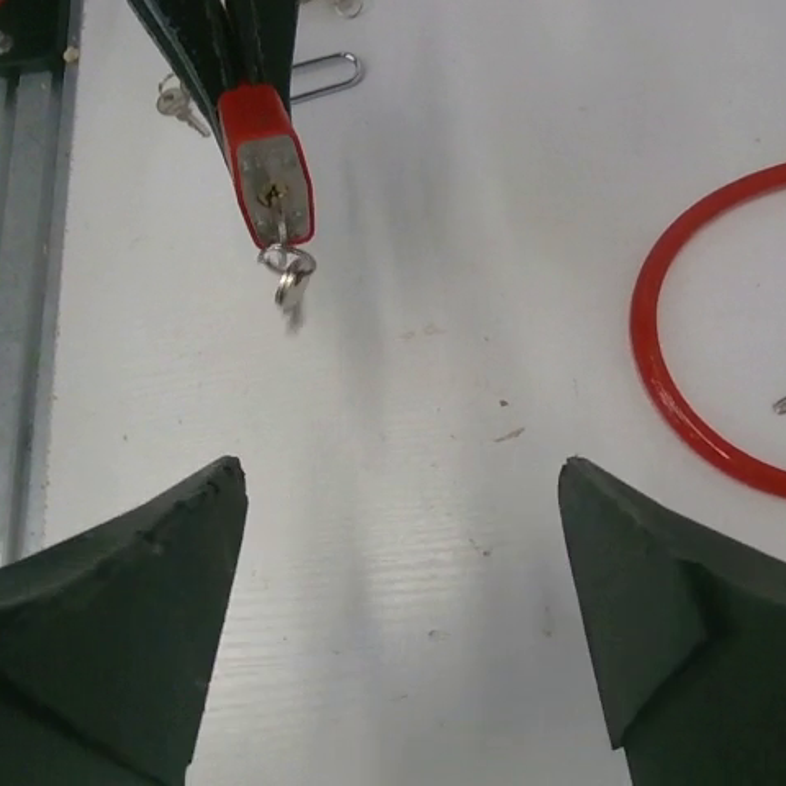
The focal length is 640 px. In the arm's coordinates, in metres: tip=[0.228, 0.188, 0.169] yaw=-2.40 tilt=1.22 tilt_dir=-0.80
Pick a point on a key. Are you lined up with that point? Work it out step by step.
Key: at (172, 102)
Spot straight below the gripper: (433, 546)
Gap right in the picture ~ -0.157 m
Gap up in the picture ~ 0.264 m
Picture right, in the arm's axes = (cos(yaw), sin(yaw)) = (cos(-2.40), sin(-2.40)) = (-0.737, -0.675)
Picture up, in the arm's axes = (-sin(yaw), cos(yaw)) = (0.675, -0.737)
Move = gap right * picture right + gap up * picture up = -0.157 * (-0.737, -0.675) + 0.264 * (0.675, -0.737) = (0.294, -0.089) m
Goal = tip + move = (0.228, 0.188) + (0.294, -0.089) = (0.522, 0.099) m
Length of the move = sqrt(0.294**2 + (-0.089)**2) = 0.307 m
Lined up (within 0.02 m)? 0.307 >= 0.02, so no
